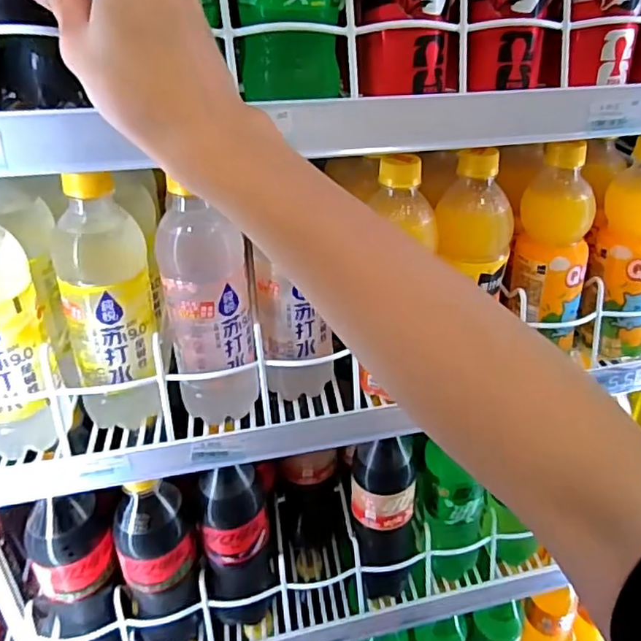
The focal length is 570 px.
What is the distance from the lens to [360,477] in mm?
561

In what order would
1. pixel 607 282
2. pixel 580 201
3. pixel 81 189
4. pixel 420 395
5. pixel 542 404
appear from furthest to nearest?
pixel 607 282 > pixel 580 201 > pixel 81 189 > pixel 420 395 > pixel 542 404

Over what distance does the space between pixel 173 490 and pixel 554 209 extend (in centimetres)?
39.8

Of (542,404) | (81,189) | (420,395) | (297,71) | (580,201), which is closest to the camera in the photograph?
(542,404)

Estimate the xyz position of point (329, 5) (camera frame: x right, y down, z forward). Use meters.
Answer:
(0.005, -0.190, 0.328)

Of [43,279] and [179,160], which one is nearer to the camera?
[179,160]

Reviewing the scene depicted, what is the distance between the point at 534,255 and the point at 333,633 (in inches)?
16.89

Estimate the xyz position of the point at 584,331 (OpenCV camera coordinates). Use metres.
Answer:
(0.253, 0.010, 0.529)

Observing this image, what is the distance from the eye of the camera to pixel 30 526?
0.52m

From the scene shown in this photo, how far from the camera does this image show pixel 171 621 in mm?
611

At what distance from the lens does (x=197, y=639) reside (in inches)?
24.49

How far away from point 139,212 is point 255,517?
0.29m

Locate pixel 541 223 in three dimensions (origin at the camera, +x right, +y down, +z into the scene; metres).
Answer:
(0.182, -0.080, 0.450)

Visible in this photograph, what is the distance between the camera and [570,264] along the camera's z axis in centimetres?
45.3

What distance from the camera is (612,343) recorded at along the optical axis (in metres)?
0.51

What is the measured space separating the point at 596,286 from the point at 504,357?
1.000 feet

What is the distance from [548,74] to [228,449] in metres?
0.36

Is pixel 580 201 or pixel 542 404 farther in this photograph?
pixel 580 201

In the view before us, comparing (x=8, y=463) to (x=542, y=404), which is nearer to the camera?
(x=542, y=404)

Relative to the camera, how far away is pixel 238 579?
1.964 feet

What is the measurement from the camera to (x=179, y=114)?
0.25 m

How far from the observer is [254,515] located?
1.785ft

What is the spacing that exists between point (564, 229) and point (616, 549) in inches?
11.36
